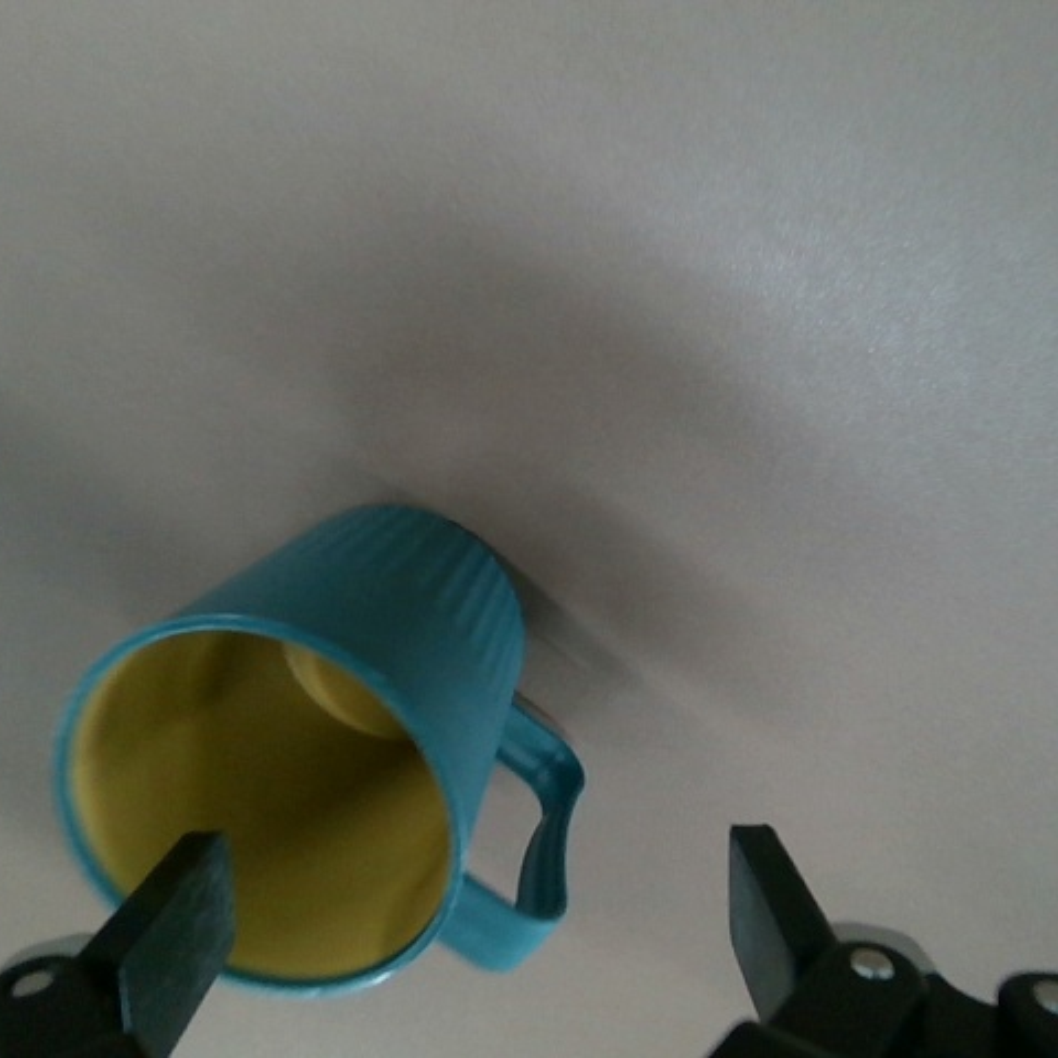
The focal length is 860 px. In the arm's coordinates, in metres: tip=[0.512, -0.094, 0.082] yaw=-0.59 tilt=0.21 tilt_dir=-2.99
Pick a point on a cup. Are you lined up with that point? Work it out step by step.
Cup: at (389, 664)
Going straight down, the gripper lands at: (480, 842)
Error right in the picture: about -0.018 m
Error up in the picture: about 0.035 m
Picture right, in the arm's axes = (cos(yaw), sin(yaw)) = (cos(-0.59), sin(-0.59)) = (0.831, -0.556)
Picture up, in the arm's axes = (-sin(yaw), cos(yaw)) = (0.556, 0.831)
Move = error right * picture right + error up * picture up = -0.018 * (0.831, -0.556) + 0.035 * (0.556, 0.831) = (0.005, 0.039) m
Goal = tip + move = (0.512, -0.094) + (0.005, 0.039) = (0.517, -0.055) m
Distance to move = sqrt(0.005^2 + 0.039^2) = 0.039 m
Lined up (within 0.02 m)? 0.039 >= 0.02, so no
